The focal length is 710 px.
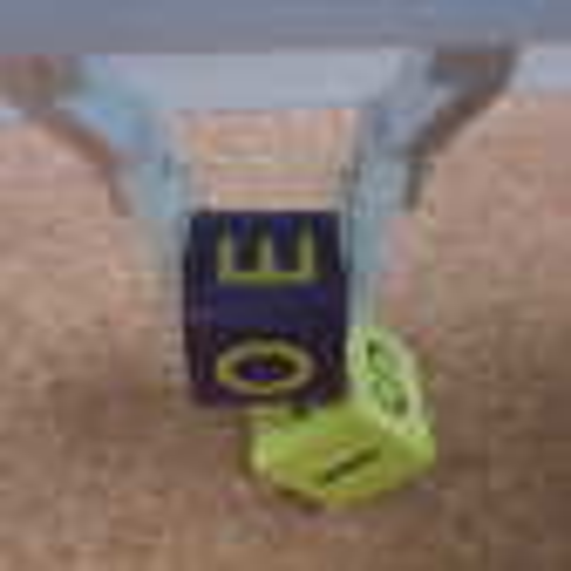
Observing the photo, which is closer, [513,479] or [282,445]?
[282,445]

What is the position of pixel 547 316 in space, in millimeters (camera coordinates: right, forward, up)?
(95, 268, -11)

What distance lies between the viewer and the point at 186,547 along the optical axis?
194mm

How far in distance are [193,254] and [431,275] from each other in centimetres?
12.3

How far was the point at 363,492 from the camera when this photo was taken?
0.667 ft

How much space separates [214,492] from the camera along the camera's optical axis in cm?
20.5

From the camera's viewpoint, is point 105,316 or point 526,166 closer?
point 105,316

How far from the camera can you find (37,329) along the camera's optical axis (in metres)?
0.241

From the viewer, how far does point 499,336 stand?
258 millimetres

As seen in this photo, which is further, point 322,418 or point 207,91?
point 207,91

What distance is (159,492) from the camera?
0.668 ft

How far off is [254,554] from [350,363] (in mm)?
58

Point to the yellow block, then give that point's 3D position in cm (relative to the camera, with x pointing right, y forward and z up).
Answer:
[350,424], at (1.4, 17.8, -3.5)

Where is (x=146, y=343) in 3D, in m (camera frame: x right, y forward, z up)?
(-0.049, 0.241, -0.019)

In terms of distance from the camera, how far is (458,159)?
13.19 inches

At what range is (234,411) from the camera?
0.225 m

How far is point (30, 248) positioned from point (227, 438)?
11.1 cm

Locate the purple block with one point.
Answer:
(261, 302)
